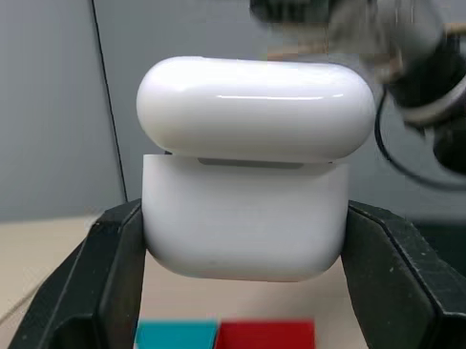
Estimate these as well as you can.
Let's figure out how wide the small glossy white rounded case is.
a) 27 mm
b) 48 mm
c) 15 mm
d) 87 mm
b)
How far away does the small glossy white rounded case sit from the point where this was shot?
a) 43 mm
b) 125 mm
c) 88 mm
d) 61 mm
c)
